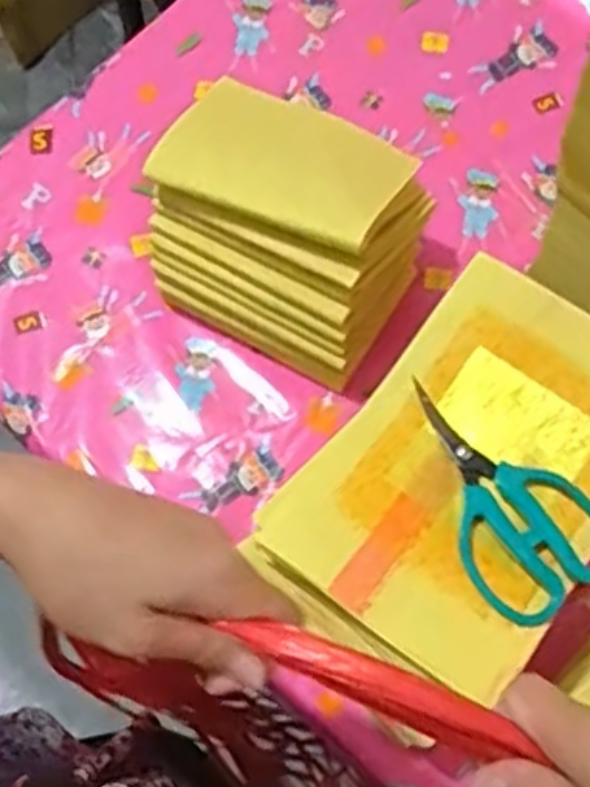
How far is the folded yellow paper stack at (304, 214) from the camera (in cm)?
65.0
